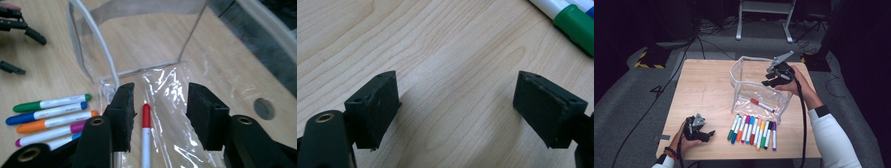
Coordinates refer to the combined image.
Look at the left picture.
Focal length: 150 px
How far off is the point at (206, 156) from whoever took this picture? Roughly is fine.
~28 centimetres
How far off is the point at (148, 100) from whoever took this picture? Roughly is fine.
~31 centimetres
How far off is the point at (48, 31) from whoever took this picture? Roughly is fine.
~36 centimetres
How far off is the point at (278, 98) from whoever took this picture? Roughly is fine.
~34 centimetres
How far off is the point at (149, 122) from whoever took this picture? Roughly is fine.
~29 centimetres
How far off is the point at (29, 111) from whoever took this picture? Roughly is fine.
~28 centimetres
